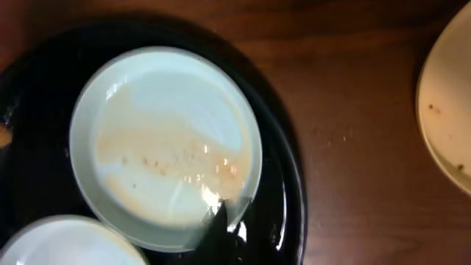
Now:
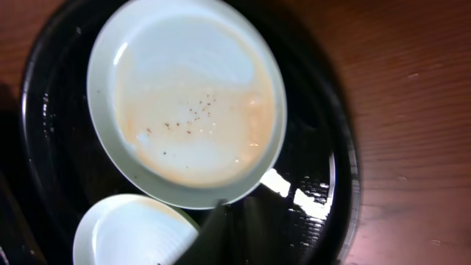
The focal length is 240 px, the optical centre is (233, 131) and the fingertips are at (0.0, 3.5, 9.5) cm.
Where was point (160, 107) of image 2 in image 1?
[141, 143]
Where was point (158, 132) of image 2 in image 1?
[134, 164]
